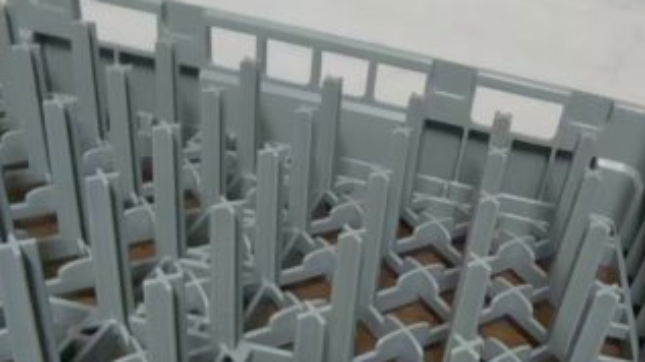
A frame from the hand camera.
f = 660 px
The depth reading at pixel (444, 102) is 45 cm.
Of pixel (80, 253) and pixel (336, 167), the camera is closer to pixel (80, 253).
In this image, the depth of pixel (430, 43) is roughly 58 cm.
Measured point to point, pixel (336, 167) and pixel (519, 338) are 19 cm apart.
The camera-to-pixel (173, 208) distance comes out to 36 cm.
